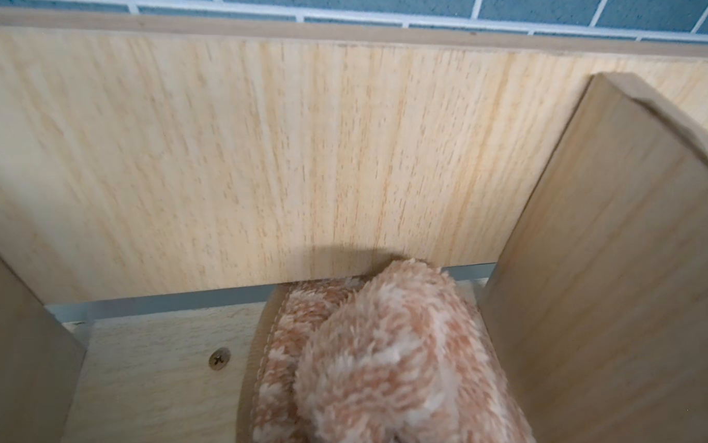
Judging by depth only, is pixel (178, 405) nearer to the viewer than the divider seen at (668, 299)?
Nope
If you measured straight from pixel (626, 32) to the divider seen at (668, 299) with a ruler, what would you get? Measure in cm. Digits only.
39.8
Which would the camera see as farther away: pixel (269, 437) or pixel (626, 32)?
pixel (626, 32)
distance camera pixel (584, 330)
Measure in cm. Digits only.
10.1
